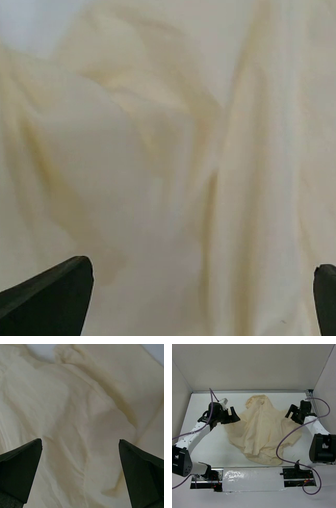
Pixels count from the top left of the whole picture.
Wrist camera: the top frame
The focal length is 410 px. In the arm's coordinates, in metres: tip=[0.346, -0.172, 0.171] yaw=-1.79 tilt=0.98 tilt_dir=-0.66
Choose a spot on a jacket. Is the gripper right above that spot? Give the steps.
Jacket: at (249, 157)
Where the gripper would land: (97, 242)
Gap right in the image ≈ 0.130 m
Gap up in the image ≈ 0.066 m
Image right, in the arm's axes = (cos(yaw), sin(yaw)) = (cos(-1.79), sin(-1.79)) = (-0.217, -0.976)
Image up, in the arm's axes = (-sin(yaw), cos(yaw)) = (0.976, -0.217)
Move = gap right * image right + gap up * image up = 0.130 * (-0.217, -0.976) + 0.066 * (0.976, -0.217) = (0.036, -0.141) m
Goal = tip + move = (0.346, -0.172) + (0.036, -0.141) = (0.382, -0.313) m
Distance to move = sqrt(0.036^2 + (-0.141)^2) = 0.146 m
Lined up (within 0.02 m)? 0.146 >= 0.02, so no
